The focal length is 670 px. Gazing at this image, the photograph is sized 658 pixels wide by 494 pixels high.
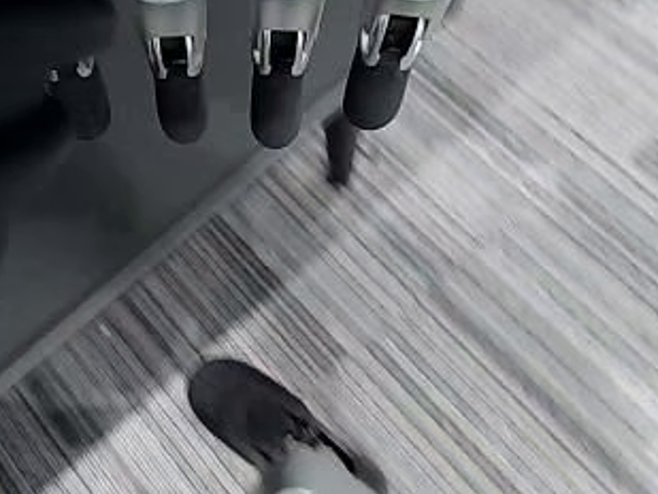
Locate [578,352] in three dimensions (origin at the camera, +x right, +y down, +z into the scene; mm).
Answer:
(202, 89, 590)

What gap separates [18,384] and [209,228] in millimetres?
230

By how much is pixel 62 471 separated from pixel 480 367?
0.373 m

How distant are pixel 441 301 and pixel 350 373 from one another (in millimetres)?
102

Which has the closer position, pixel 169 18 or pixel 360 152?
pixel 169 18

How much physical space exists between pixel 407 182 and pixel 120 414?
1.102 ft

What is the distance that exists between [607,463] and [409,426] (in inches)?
5.98

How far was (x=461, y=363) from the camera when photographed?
1.922 ft

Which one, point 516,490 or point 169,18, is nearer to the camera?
point 169,18

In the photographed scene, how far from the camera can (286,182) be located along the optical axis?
0.637 m

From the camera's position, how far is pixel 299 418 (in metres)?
0.538

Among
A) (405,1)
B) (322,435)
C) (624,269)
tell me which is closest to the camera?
(405,1)

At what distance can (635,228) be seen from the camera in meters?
0.623

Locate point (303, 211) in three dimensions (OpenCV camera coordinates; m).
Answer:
(-0.024, -0.033, 0.628)

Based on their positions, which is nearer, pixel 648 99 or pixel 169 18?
pixel 169 18

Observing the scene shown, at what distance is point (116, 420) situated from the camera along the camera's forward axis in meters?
0.565

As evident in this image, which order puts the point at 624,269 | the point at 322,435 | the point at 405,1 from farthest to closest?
the point at 624,269 → the point at 322,435 → the point at 405,1

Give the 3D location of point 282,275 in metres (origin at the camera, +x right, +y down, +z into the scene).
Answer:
(-0.042, 0.026, 0.609)

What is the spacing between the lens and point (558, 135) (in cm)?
65.1

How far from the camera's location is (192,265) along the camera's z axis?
2.004 feet

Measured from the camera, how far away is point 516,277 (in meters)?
0.610

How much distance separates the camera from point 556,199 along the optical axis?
63.2 centimetres

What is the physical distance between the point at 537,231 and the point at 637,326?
0.110 meters
